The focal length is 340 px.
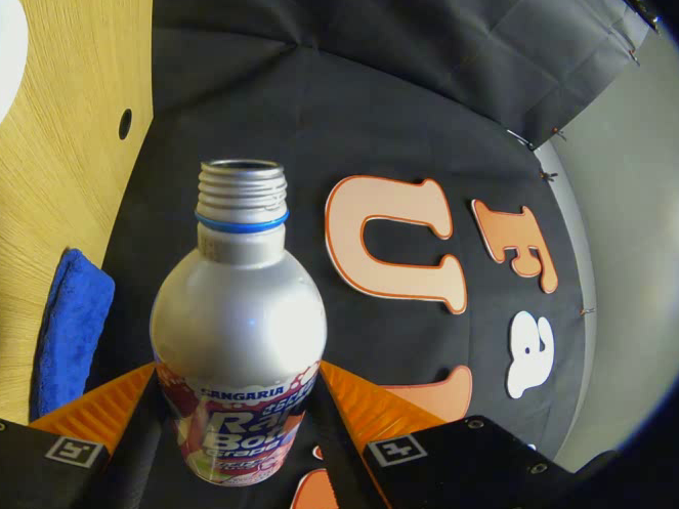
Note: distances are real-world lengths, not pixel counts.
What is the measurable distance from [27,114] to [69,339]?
0.837 ft

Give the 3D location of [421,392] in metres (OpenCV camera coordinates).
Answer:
(0.165, 0.276, 0.530)

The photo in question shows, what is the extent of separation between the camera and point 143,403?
0.301 feet

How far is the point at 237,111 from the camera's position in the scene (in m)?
0.59

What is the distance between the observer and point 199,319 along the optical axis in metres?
0.08

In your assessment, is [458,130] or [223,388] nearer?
[223,388]

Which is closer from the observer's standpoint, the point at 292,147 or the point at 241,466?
the point at 241,466

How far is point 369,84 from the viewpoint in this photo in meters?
0.70

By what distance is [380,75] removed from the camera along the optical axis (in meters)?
0.72

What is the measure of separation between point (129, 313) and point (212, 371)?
43.4cm

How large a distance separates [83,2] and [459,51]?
0.88m

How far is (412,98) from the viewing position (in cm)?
76.9

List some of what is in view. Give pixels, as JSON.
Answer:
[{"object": "water bottle", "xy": [239, 325]}]

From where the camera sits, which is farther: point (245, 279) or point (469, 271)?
point (469, 271)

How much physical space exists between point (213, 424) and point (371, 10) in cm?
84.3

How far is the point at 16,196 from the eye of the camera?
15.6 centimetres

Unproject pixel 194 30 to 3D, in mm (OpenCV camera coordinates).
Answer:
(-269, -548, 493)

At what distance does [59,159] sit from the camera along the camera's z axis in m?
0.22
